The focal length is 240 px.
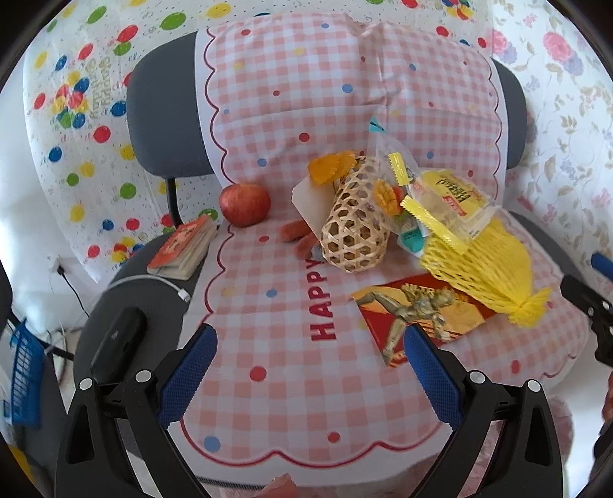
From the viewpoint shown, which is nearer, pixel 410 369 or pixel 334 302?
pixel 410 369

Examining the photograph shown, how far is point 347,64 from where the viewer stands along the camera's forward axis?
0.806ft

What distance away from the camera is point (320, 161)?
0.284 m

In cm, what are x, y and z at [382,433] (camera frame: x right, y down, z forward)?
(5.6, 13.2, 13.9)

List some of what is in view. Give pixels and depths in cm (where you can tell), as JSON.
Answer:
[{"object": "blue crate", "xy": [25, 379]}, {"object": "grey chair", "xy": [165, 114], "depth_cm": 27.3}, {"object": "yellow snack wrapper", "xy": [448, 199], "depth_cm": 21.8}, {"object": "yellow foam fruit net", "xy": [490, 264]}, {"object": "red apple", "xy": [245, 204], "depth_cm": 33.4}, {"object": "pink checked cloth", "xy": [290, 383], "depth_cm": 17.7}]

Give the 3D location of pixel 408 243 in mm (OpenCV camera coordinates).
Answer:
(108, -19, 240)

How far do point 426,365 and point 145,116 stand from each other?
1.533 feet

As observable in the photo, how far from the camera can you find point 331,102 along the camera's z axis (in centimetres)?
27.8

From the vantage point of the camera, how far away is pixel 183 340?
209mm

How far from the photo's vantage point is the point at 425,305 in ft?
0.677

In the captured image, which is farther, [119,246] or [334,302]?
[119,246]

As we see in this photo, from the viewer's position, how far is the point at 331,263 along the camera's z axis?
9.90 inches

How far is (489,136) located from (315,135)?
0.356m

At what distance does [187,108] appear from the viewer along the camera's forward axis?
0.274 metres

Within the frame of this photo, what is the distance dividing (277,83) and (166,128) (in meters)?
0.190

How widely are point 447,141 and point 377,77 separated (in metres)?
0.170

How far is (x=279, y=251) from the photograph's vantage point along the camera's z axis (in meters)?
0.307

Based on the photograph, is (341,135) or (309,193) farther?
(341,135)
